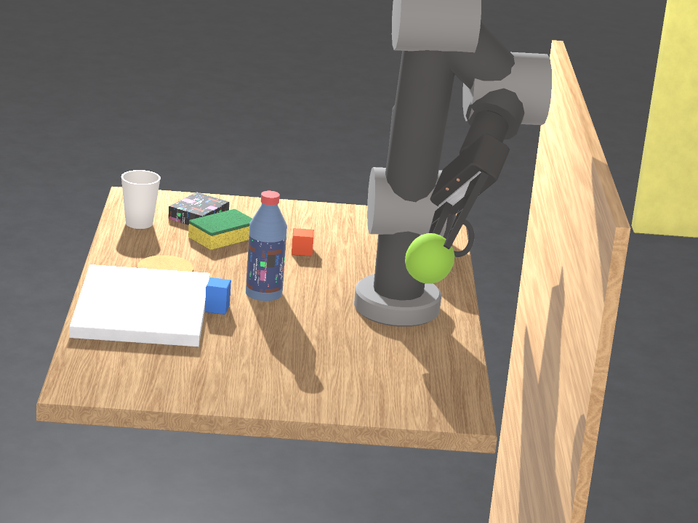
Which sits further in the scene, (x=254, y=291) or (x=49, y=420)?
(x=254, y=291)

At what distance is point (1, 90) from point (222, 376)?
339.3 cm

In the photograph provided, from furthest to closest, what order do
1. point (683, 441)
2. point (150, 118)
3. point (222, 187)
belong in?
point (150, 118), point (222, 187), point (683, 441)

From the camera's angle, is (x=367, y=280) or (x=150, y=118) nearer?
(x=367, y=280)

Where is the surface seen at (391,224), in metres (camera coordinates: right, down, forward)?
(0.067, -0.058, 2.785)

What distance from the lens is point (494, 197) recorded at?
528.2 centimetres

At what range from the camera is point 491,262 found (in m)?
4.842

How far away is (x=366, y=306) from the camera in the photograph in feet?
9.350

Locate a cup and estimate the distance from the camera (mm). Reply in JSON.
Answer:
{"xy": [139, 197], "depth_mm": 3086}

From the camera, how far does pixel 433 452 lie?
12.712 ft

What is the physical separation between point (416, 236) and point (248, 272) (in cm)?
29.0

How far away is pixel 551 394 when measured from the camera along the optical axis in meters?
2.869

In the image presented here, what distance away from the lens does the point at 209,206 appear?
3169 mm

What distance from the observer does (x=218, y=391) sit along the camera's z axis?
2596mm

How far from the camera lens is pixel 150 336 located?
2714 mm

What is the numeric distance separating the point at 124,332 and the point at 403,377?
43.5 centimetres

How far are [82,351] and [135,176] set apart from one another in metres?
0.538

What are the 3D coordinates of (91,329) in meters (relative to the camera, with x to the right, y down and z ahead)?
(-0.396, 0.105, 2.708)
